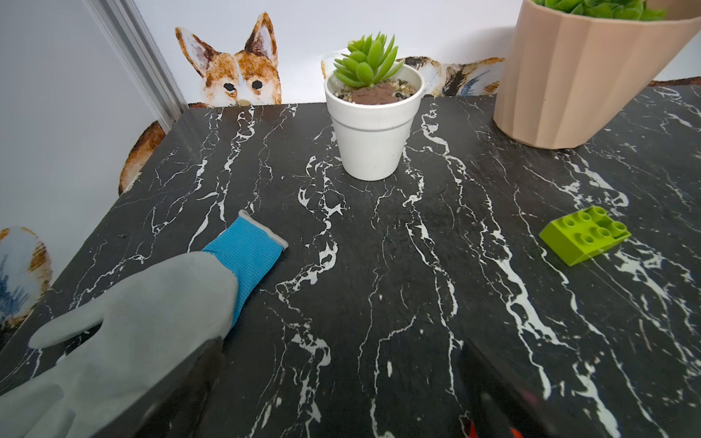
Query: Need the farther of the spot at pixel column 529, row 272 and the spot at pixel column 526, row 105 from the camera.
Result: spot at pixel column 526, row 105
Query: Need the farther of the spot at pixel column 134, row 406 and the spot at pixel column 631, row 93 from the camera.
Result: spot at pixel column 631, row 93
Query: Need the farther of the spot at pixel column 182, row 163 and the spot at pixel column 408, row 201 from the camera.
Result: spot at pixel column 182, row 163
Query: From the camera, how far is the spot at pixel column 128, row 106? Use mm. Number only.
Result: 347
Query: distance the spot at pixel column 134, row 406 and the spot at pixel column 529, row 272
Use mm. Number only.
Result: 248
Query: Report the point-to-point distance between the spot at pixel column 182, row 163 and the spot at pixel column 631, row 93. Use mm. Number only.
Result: 482
